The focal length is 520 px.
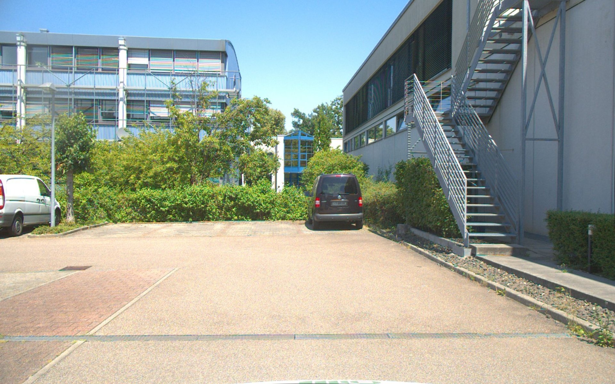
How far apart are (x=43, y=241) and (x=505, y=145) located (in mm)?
13445

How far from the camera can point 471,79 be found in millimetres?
16233

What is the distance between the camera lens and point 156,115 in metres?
32.5

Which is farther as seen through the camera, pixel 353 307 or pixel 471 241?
pixel 471 241

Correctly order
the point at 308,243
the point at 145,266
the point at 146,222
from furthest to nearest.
the point at 146,222
the point at 308,243
the point at 145,266

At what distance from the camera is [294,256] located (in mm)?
11698

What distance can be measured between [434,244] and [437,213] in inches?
30.7

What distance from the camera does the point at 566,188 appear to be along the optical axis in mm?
10982

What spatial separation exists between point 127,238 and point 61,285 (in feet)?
24.4

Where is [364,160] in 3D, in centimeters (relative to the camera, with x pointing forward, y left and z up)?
(3587, -357, 189)

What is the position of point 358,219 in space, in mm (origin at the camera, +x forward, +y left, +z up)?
(17417, -1563, -979)

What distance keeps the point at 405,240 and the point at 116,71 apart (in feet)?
82.8

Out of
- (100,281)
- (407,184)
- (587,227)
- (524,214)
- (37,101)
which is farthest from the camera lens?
(37,101)

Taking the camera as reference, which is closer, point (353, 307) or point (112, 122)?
point (353, 307)

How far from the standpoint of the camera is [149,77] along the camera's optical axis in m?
32.3

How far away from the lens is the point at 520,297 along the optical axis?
7221mm

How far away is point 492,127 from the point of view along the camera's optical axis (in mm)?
14750

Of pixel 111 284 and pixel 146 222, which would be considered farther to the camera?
pixel 146 222

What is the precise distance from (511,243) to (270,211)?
41.5 feet

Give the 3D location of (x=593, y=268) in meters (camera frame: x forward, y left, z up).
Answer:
(8.14, -4.42, -1.20)

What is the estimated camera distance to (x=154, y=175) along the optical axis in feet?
70.7

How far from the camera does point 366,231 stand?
1667cm

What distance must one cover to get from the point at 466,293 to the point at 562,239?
2516 mm
